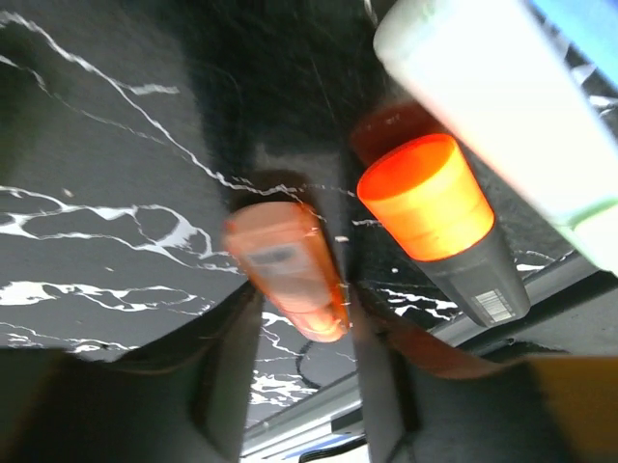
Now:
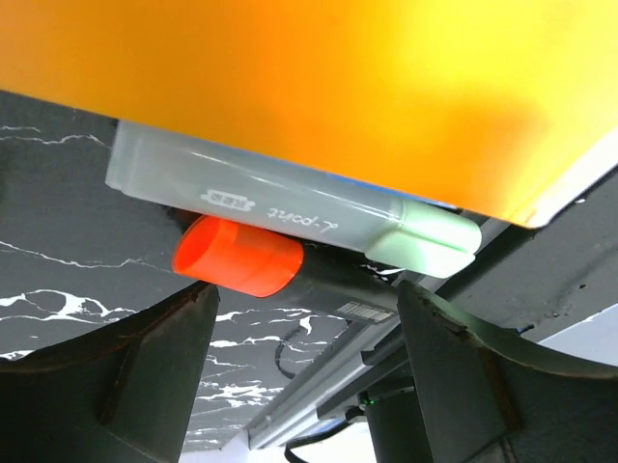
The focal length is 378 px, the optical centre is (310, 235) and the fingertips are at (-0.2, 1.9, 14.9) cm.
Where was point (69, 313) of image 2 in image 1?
[166, 246]
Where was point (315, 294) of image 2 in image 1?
[480, 269]
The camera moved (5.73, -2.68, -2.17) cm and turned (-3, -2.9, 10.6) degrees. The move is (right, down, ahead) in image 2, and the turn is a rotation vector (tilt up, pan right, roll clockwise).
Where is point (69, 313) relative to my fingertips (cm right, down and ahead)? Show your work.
In image 1: (166, 246)
Lens distortion: small
Corrected for the turn = (166, 246) rotated by (3, 2.9, -10.6) degrees = (190, 250)
Shift in x = 190 − 69 = 121 px
Pixels from centre = 190 − 310 = -120 px
Depth = (focal length × move right − pixels from centre × move ahead) ÷ shift = (378 × 5.73 − (-120) × (-2.17)) ÷ 121 = (2165.94 − 260.4) ÷ 121 = 1905.54 ÷ 121 = 15.7 cm
Right of the camera ≈ -10.1 cm
Down from the camera ≈ 3.4 cm
From the fingertips = (right, down, depth) − fingertips = (-10.1, 3.4, 15.7) − (-0.2, 1.9, 14.9) = (-9.9, 1.5, 0.8) cm
Would the fingertips close on that exact spot? no
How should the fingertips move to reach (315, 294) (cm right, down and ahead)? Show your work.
In image 1: (480, 269)
Lens distortion: small
Corrected for the turn = (480, 269) rotated by (3, 2.9, -10.6) degrees = (505, 215)
Shift in x = 505 − 315 = 190 px
Pixels from centre = 505 − 310 = 195 px
Depth = (focal length × move right − pixels from centre × move ahead) ÷ shift = (378 × 5.73 − 195 × (-2.17)) ÷ 190 = (2165.94 − (-423.15)) ÷ 190 = 2589.09 ÷ 190 = 13.6 cm
Right of the camera = (x − centre x) × depth ÷ focal length = (315 − 310) × 13.6 ÷ 378 = 0.2 cm
Down from the camera = (y − centre y) × depth ÷ focal length = (294 − 235) × 13.6 ÷ 378 = 2.1 cm
From the fingertips = (right, down, depth) − fingertips = (0.2, 2.1, 13.6) − (-0.2, 1.9, 14.9) = (0.4, 0.2, -1.3) cm
Would the fingertips close on that exact spot? yes
